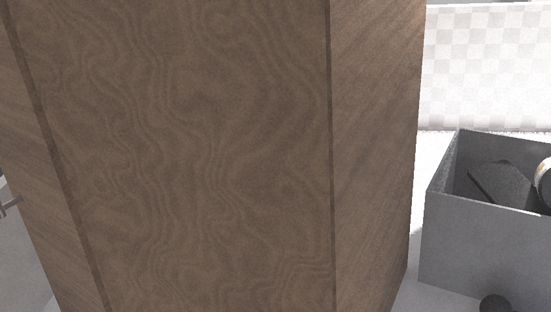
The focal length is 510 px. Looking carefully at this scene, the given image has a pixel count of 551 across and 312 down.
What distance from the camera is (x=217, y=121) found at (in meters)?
0.410

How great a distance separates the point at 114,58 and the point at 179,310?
299 mm

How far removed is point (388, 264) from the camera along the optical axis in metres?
0.663

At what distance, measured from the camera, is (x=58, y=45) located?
45.0 cm

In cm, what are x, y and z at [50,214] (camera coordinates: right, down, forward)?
(-26.9, 6.9, 61.0)

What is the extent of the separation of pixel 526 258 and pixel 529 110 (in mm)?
567

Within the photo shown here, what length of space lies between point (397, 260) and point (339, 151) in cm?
37.9

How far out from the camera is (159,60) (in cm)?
40.6

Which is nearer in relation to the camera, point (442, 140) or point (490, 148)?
point (490, 148)

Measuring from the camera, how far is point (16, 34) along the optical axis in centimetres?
46.9

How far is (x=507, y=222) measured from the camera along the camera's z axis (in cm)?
66.4

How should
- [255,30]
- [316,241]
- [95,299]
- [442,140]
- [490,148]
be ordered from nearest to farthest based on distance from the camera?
[255,30] → [316,241] → [95,299] → [490,148] → [442,140]

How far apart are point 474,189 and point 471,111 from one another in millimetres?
335

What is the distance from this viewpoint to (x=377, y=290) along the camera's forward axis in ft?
2.052

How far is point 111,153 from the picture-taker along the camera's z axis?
19.36 inches

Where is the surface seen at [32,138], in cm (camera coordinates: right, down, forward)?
(-25.5, -1.8, 53.7)

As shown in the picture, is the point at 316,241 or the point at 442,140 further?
the point at 442,140
